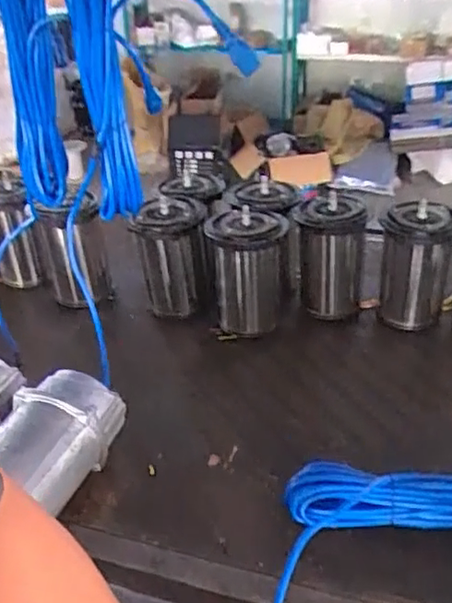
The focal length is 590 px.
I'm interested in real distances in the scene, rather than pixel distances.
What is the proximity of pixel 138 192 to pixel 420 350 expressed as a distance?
55.1 centimetres

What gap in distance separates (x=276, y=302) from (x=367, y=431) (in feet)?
1.120

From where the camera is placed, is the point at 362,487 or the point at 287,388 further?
the point at 287,388

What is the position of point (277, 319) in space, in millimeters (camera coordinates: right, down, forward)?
(97, 34, 1111)

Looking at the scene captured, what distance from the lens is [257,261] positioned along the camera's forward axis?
3.339 ft

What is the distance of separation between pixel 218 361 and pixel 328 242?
289mm

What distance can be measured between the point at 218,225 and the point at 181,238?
74mm

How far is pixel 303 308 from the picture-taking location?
1126 mm

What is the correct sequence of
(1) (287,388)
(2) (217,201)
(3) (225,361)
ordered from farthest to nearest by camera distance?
(2) (217,201) > (3) (225,361) > (1) (287,388)

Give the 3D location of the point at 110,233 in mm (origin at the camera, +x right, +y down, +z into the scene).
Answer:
(-259, -151, 1345)

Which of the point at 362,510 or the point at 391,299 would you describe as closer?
the point at 362,510

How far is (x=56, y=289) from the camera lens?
1277 millimetres

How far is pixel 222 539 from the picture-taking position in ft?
2.352

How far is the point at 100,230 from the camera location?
4.299 ft

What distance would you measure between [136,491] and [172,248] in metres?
0.459

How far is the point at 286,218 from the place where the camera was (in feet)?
3.539

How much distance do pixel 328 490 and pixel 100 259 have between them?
0.743m

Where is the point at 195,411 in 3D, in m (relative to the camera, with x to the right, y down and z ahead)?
(-0.050, 0.180, 0.949)

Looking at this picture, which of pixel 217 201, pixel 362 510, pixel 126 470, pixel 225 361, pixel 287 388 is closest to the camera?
pixel 362 510

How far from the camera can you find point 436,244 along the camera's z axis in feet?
3.243

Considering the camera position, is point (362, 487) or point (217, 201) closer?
point (362, 487)

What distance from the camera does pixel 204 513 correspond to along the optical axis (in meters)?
0.756

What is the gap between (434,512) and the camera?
703 mm
